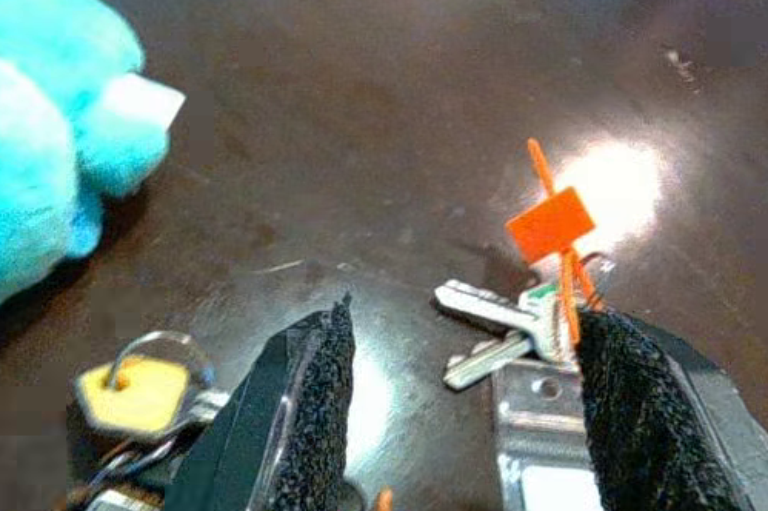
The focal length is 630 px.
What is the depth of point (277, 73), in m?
0.205
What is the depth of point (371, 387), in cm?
14.2
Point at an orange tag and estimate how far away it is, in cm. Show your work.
Pixel: (542, 231)
Endpoints: (517, 247), (584, 206)
Apparent span = sqrt((584 - 517)^2 + (247 - 206)^2) = 79 px
True span ≈ 2.1 cm
Depth = focal length * true span / apparent span = 630 * 2.1 / 79 = 16.7 cm
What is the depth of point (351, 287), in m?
0.158
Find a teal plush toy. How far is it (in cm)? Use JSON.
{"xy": [43, 123], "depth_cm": 11.5}
